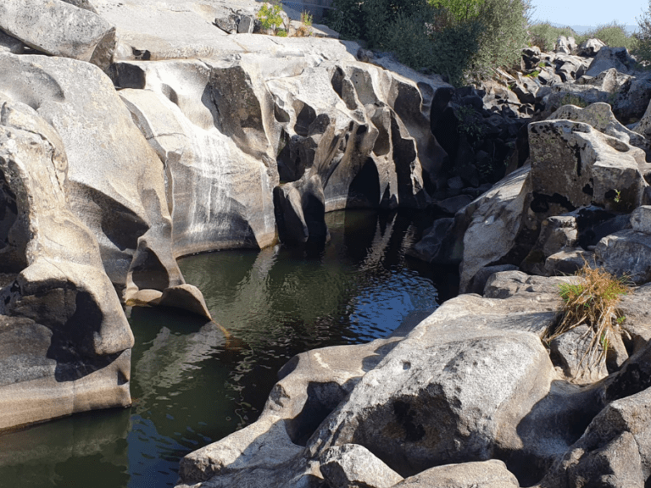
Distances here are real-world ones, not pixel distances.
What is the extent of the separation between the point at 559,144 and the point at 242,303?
770 centimetres

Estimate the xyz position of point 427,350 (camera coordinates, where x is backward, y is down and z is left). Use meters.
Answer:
(-7.03, 1.12, -1.07)

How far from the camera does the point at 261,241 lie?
1904cm

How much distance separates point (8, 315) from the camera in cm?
927

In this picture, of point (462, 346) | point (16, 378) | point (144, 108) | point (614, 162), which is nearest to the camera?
point (462, 346)

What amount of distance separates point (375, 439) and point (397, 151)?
20.6 metres

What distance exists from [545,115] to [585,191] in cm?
1057

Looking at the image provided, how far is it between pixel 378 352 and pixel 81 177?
7.00 meters

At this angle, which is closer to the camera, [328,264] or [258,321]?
[258,321]

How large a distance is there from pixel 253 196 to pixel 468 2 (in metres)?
17.9

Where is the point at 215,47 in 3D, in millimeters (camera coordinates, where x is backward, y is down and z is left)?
(-21008, -6229, 3488)

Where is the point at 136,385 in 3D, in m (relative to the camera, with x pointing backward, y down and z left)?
(-10.83, 2.33, 3.10)

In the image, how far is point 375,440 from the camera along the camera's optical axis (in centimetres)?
643

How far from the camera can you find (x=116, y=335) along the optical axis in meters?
9.69

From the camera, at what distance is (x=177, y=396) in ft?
34.6

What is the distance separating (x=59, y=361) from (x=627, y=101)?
806 inches

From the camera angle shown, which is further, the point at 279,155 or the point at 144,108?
the point at 279,155

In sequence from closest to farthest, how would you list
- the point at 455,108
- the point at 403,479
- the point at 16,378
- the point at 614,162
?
the point at 403,479 < the point at 16,378 < the point at 614,162 < the point at 455,108

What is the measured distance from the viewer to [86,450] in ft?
29.7

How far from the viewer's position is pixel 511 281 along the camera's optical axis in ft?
34.1

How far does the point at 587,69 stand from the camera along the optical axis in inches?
1519

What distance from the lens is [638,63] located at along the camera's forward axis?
28.2 metres

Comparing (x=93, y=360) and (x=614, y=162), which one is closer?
(x=93, y=360)
